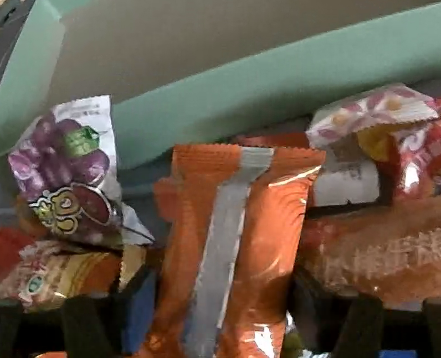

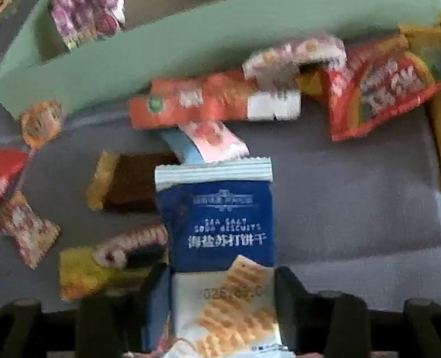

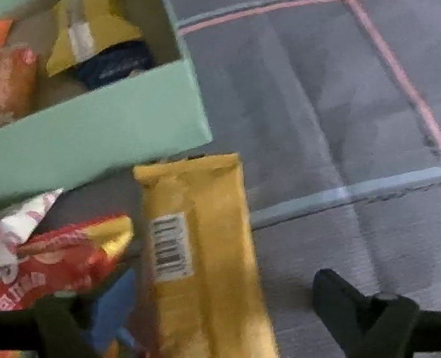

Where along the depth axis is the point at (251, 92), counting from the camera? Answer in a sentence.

It's roughly 23.8 centimetres from the lens.

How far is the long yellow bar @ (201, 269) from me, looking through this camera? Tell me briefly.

Depth: 16.1 centimetres.

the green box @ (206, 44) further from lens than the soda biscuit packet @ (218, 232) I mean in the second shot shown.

yep

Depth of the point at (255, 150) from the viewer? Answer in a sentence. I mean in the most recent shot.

The camera is 21.3 centimetres from the point at (255, 150).

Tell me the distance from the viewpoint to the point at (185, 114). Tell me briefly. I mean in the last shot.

About 20.2 centimetres from the camera.

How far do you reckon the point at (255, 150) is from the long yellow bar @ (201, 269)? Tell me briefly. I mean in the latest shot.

approx 7.7 centimetres

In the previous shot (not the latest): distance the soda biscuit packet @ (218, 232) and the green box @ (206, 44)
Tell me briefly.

Roughly 18.1 centimetres.

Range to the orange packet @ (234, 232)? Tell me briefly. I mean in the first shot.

13.1 centimetres or so.

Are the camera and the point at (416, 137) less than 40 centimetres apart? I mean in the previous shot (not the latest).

yep

